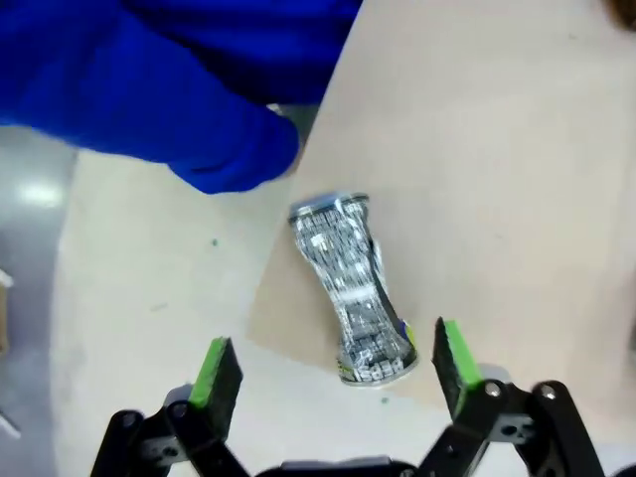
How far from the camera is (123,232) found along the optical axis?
1.18 metres

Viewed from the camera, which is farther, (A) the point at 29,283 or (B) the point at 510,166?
(A) the point at 29,283

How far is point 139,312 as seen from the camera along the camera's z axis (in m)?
1.19

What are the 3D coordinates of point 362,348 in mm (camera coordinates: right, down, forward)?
(25, 59, 196)

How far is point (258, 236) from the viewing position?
44.20 inches

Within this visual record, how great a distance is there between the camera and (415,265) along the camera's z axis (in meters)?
0.24

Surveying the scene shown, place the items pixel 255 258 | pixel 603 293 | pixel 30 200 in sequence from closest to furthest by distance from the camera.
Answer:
1. pixel 603 293
2. pixel 255 258
3. pixel 30 200

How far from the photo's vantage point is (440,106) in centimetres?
22.9

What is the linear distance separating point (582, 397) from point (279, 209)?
98.1 cm

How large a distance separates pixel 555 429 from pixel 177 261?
47.79 inches

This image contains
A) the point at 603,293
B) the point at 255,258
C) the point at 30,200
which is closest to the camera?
the point at 603,293

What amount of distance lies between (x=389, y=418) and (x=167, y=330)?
829mm

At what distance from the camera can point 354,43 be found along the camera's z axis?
23.4 centimetres

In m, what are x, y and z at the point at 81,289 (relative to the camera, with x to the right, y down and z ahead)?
(-0.949, 0.183, 1.224)

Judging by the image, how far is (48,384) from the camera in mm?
1318

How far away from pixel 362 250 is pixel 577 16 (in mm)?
290

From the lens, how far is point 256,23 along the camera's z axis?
0.22 metres

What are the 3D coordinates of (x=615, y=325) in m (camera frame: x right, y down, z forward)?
(0.246, 0.067, 0.219)

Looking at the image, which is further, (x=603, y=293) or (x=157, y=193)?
(x=157, y=193)

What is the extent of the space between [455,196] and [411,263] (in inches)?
2.17

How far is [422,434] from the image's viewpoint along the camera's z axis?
3.607 feet

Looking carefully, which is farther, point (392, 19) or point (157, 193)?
point (157, 193)

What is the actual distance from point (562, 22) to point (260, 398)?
1.25 m
